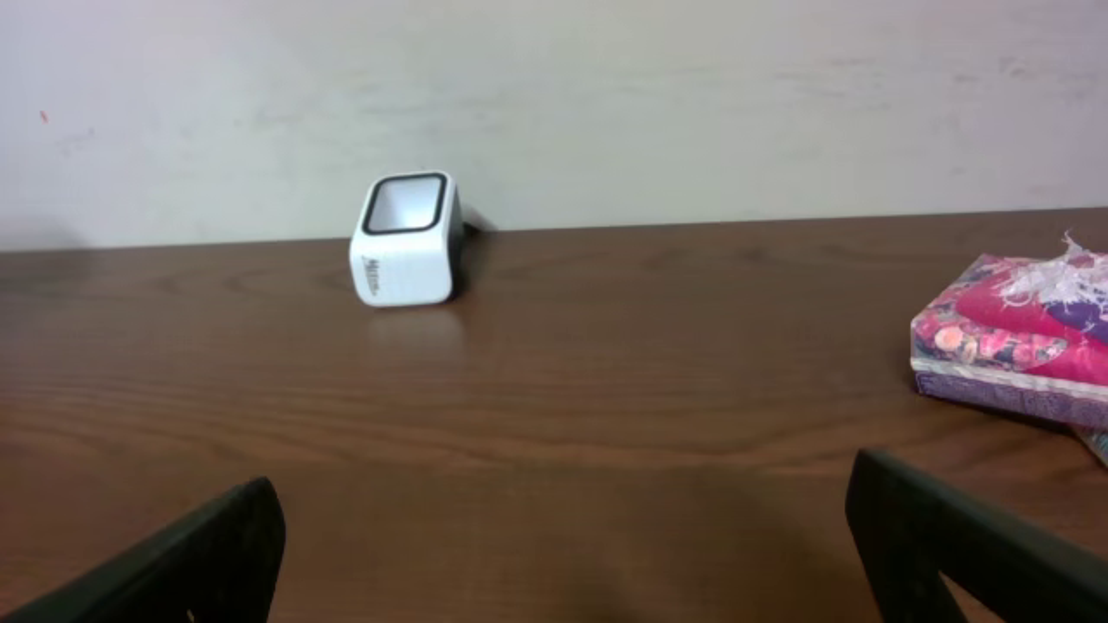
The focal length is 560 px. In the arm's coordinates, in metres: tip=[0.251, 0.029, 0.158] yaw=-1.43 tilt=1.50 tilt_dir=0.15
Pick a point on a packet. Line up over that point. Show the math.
Packet: at (1022, 338)
Where the gripper would land: below the image
Error right in the image: about 0.239 m
Error up in the image: about 0.183 m
Image right, in the arm's axes = (cos(yaw), sin(yaw)) = (cos(-1.43), sin(-1.43)) = (0.140, -0.990)
Image up, in the arm's axes = (-sin(yaw), cos(yaw)) = (0.990, 0.140)
Move = error right * image right + error up * image up = 0.239 * (0.140, -0.990) + 0.183 * (0.990, 0.140) = (0.215, -0.211) m
New position = tip + move = (0.251, 0.029) + (0.215, -0.211) = (0.466, -0.182) m
Length of the move = sqrt(0.215^2 + (-0.211)^2) = 0.301 m
Lined up already (within 0.02 m)? 0.301 >= 0.02, so no
